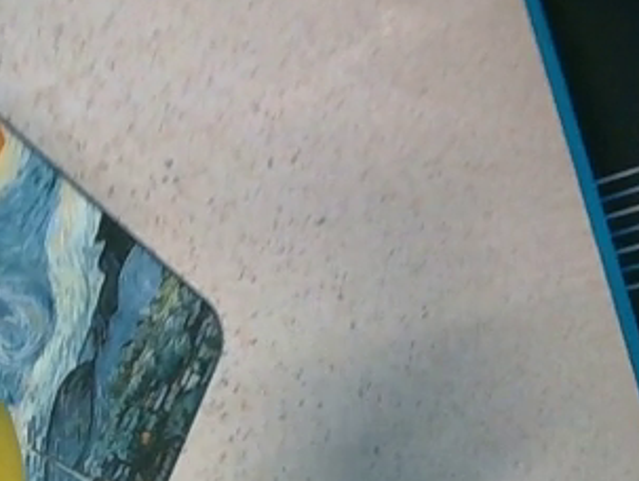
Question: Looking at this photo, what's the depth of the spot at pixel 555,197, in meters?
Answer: About 0.731 m.

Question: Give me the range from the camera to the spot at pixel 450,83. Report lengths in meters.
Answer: About 0.639 m.

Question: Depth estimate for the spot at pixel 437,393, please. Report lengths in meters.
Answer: About 0.516 m.

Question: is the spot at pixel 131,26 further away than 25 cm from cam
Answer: Yep.

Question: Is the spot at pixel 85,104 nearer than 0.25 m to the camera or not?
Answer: Nope.

